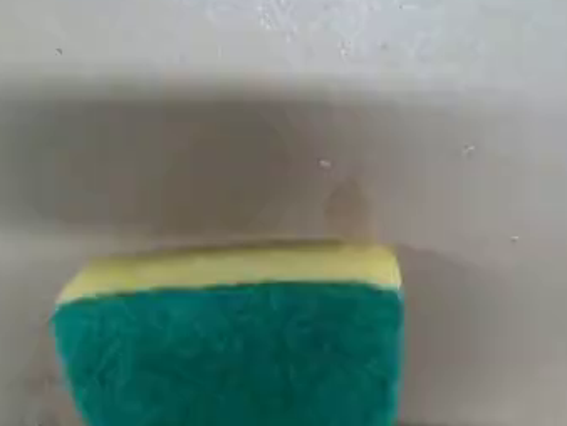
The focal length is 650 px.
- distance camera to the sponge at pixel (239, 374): 4.7 in
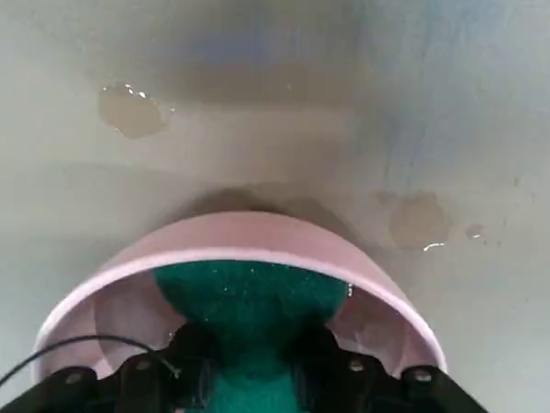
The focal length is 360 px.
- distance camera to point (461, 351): 7.1 in
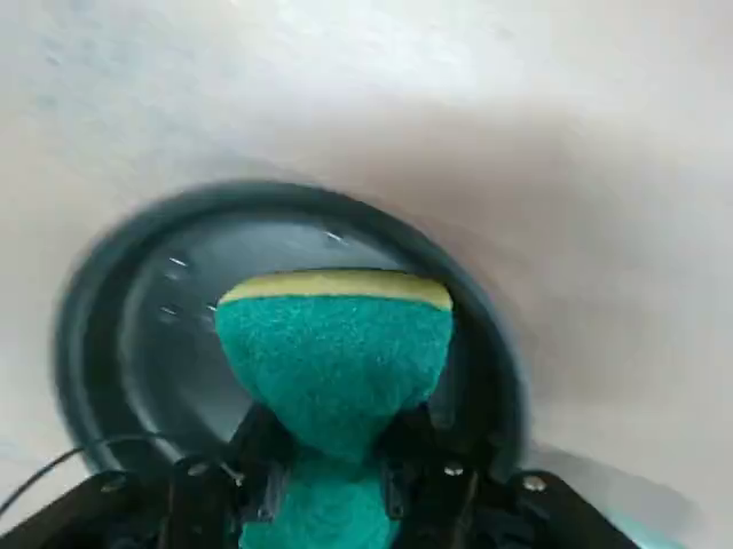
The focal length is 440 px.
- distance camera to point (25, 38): 5.7 in
